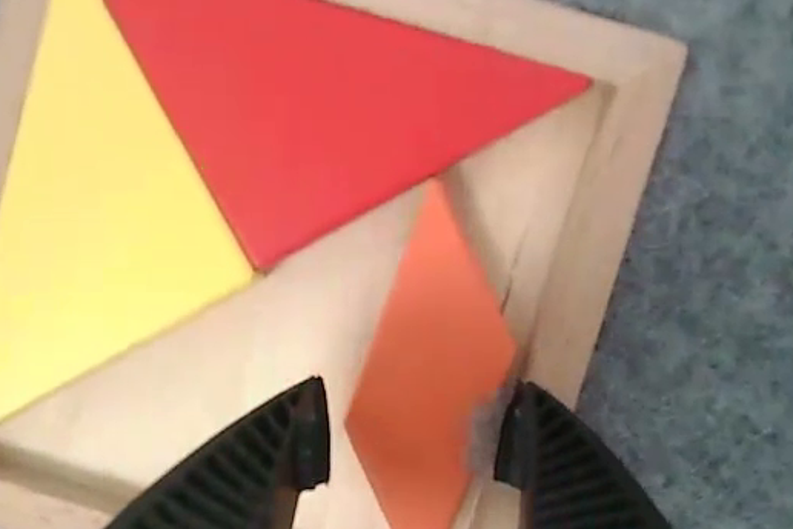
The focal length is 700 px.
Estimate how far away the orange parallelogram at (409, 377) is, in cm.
13.3
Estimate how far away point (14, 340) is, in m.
0.145
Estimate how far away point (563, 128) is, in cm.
13.5
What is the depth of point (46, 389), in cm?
14.5
